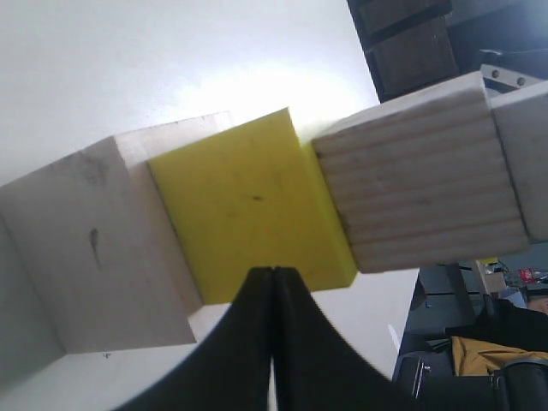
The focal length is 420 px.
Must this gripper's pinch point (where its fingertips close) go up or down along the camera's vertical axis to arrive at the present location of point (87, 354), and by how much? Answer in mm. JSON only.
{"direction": "down", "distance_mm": 48}

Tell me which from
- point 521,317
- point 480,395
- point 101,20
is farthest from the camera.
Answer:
point 521,317

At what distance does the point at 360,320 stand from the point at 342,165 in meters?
0.413

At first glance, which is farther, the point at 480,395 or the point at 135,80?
the point at 480,395

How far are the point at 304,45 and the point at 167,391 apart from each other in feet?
1.851

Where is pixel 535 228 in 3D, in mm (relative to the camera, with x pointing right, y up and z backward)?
(76, -12, -124)

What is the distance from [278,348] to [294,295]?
0.47 inches

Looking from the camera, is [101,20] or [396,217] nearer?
[396,217]

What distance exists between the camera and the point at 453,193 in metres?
0.123

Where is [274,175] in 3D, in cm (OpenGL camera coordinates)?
(0.1, 0.4, -13.8)

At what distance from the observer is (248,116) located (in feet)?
1.296

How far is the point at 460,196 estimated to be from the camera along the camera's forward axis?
0.123 metres

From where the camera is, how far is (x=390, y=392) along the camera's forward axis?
6.3cm

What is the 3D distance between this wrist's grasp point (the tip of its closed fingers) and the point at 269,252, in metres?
0.032

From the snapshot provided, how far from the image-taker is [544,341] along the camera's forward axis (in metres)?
1.364

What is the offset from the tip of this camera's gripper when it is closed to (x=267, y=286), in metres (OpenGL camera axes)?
(-0.003, 0.008, 0.018)

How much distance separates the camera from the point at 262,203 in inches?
5.66

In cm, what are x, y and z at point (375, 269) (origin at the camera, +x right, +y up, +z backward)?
(3.5, -2.8, -14.5)

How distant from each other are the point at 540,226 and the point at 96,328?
171mm

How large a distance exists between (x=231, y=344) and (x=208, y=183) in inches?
3.15

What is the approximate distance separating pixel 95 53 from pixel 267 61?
23.7 cm

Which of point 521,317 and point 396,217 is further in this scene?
point 521,317

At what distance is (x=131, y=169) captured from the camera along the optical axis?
0.489ft

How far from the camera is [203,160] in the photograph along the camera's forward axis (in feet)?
0.482

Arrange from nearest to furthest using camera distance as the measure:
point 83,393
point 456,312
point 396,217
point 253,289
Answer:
point 253,289 → point 396,217 → point 83,393 → point 456,312

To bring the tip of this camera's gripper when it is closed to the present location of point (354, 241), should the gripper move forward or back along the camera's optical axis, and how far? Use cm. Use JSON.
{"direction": "forward", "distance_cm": 2.3}

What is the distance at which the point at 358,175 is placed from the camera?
130 millimetres
